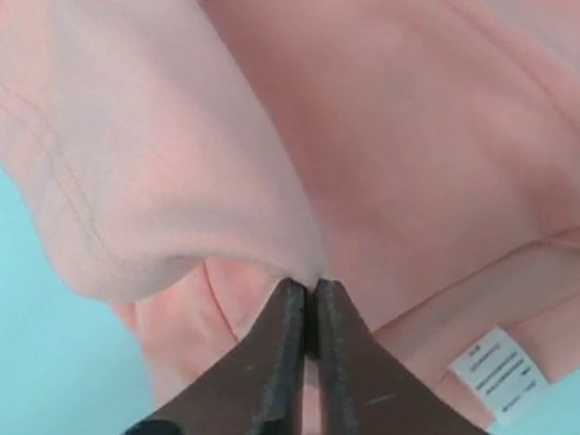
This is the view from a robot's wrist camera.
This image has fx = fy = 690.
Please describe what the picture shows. The picture shows a dark gripper at the bottom edge pinching a fold of pale pink fabric, which has a small white tag and lies on a light turquoise surface.
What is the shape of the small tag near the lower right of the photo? The tag is roughly rectangular.
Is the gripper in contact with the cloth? Yes, the gripper is in contact with the cloth.
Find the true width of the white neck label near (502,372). 3.2 centimetres
